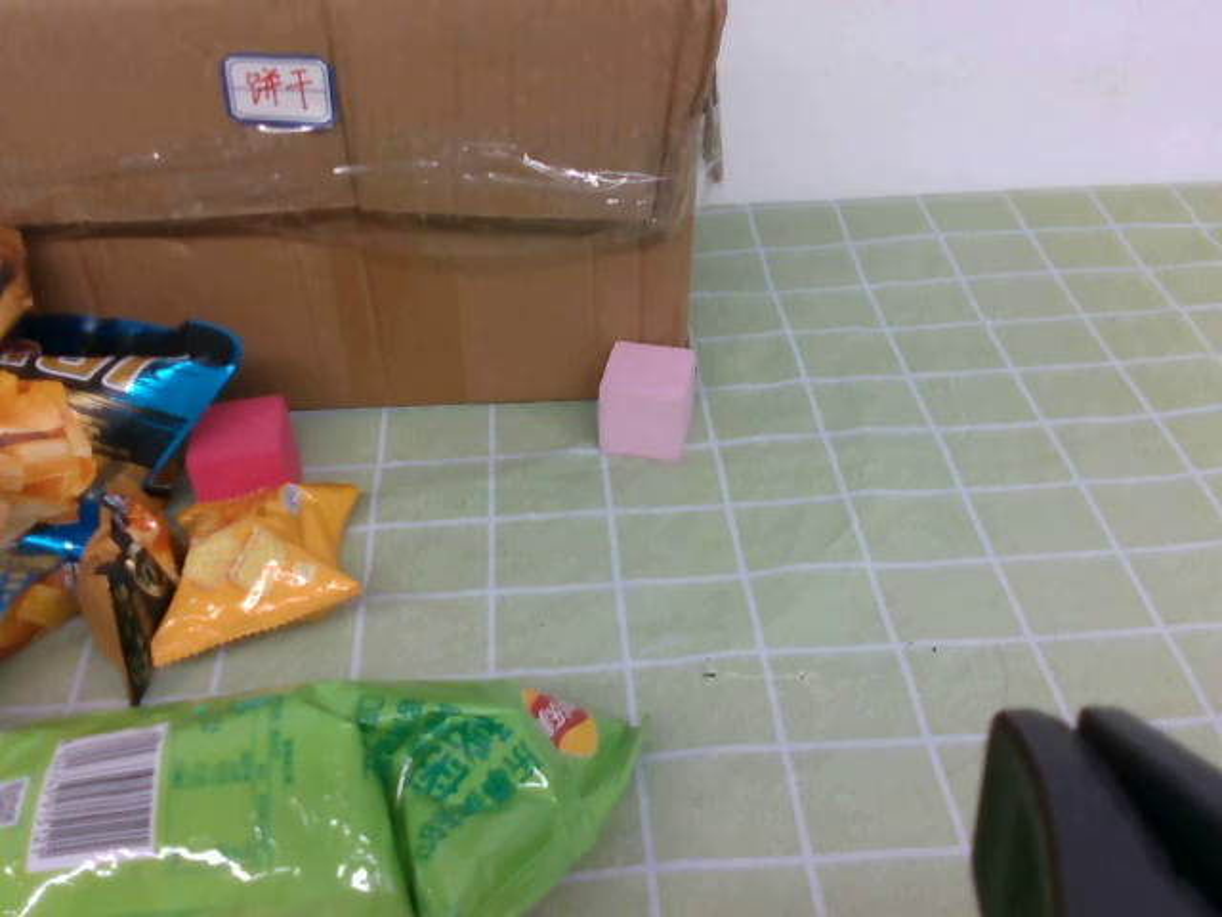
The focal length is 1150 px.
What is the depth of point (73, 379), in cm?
43.9
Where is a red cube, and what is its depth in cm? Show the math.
Location: (245, 447)
Edge pixels: (185, 456), (294, 438)
Size in the image = √((294 − 185)² + (456 − 438)²) = 110 px
Real size ≈ 4.4 cm
Depth = focal length × real size / size in the image = 1150 × 4.4 / 110 = 46.0 cm
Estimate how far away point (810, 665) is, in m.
0.43
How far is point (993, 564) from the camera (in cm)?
47.1
